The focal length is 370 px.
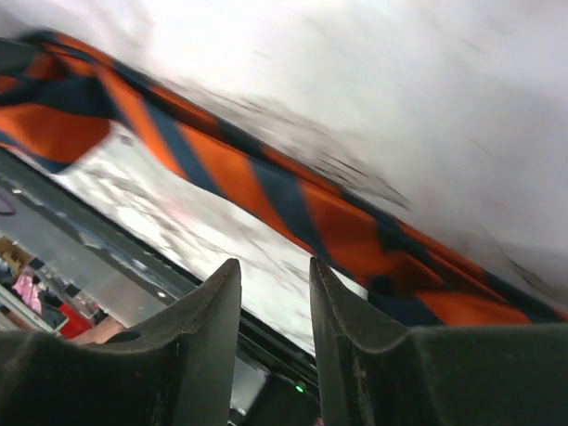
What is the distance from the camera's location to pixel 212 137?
15.5 cm

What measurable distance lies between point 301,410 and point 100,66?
306 millimetres

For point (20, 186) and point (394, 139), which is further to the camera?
point (20, 186)

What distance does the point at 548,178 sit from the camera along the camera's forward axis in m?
0.10

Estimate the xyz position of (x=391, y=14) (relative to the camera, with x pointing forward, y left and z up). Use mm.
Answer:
(94, -28, 51)

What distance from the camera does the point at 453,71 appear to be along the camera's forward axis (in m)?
0.10

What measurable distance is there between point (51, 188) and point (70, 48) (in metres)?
0.27

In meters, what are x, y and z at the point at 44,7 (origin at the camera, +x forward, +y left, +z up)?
(0.175, 0.114, 0.098)

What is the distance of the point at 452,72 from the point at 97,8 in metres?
0.14

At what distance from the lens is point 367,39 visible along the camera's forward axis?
0.333 ft

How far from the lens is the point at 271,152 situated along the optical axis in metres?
0.15

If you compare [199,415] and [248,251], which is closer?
[199,415]

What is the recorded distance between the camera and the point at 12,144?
166 mm

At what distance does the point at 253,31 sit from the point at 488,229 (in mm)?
103

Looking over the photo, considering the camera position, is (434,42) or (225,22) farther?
(225,22)

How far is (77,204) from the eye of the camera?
384 millimetres

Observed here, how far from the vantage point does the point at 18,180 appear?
1.434 feet
